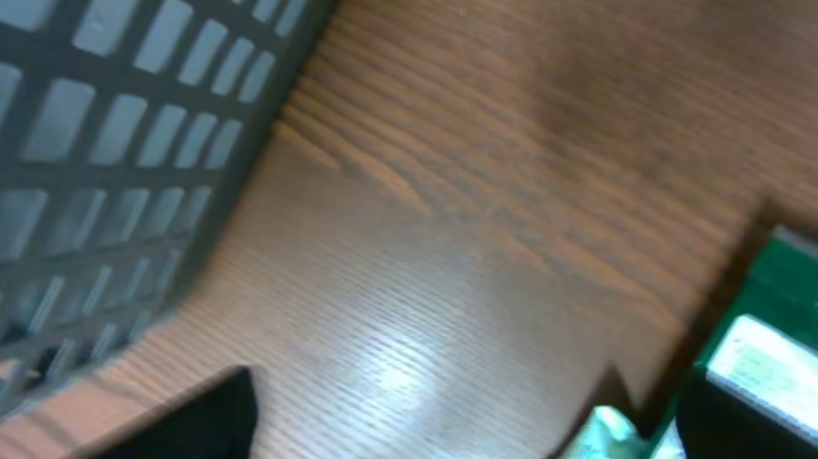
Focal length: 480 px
Tell me how much farther the gripper must advance to line up with the grey basket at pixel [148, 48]. Use centimeters. No need to be exact. Digits only.

10

How far across, left or right, is the grey basket from the jaws (centimeters)? No need to be exact. Digits only. Use signs: + is right.

-10

on the wrist cam picture how far up or down is the grey basket from where the fingers aim
Use centimeters. No need to be exact. Digits only. Use signs: + is up.

6

